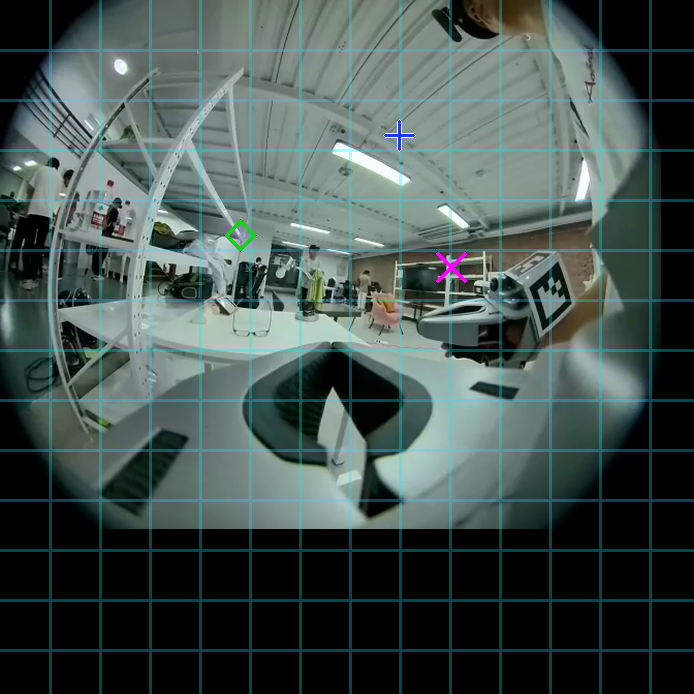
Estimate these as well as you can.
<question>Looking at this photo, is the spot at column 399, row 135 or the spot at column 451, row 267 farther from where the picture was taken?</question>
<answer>That's the spot at column 451, row 267.</answer>
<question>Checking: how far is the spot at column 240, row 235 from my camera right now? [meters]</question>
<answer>1.9 m from the camera.</answer>
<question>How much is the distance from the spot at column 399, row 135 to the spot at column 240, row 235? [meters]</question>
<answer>Somewhere around 2.5 m.</answer>
